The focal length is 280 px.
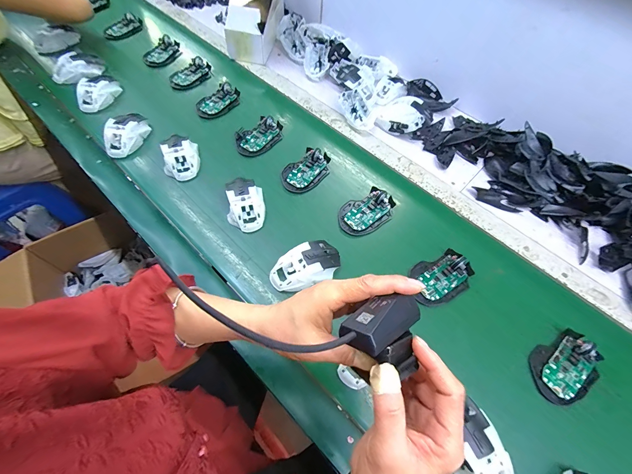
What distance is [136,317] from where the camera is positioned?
0.968 feet

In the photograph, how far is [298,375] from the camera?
400 mm

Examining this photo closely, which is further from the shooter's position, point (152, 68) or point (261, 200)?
point (152, 68)

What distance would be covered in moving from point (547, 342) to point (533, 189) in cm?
30.9

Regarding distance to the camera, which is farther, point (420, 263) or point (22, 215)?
point (22, 215)

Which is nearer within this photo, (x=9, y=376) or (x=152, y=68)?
(x=9, y=376)

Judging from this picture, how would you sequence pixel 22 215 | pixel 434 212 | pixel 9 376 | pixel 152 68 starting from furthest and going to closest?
pixel 22 215 → pixel 152 68 → pixel 434 212 → pixel 9 376

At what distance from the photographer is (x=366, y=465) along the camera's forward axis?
0.661 feet

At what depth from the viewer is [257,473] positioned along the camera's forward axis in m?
0.406

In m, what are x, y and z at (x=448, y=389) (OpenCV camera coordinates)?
(0.095, 0.109, 0.205)

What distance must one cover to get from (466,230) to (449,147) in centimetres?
21.1

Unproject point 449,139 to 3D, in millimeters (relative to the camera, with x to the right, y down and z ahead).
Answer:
(293, -215, 628)

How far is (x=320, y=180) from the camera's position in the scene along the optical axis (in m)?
0.567

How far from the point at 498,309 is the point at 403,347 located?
327 mm

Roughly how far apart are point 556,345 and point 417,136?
472 millimetres

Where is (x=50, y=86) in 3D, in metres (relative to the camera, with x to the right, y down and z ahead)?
(-0.615, -0.349, 0.661)

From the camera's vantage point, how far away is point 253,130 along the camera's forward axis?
61.1cm

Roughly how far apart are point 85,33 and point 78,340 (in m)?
0.899

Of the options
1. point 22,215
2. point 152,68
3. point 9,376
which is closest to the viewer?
point 9,376

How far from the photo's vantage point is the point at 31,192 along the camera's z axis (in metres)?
0.972

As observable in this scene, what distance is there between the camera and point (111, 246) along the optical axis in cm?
94.3

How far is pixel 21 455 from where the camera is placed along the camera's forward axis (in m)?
0.167

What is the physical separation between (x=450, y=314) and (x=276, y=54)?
79.1cm
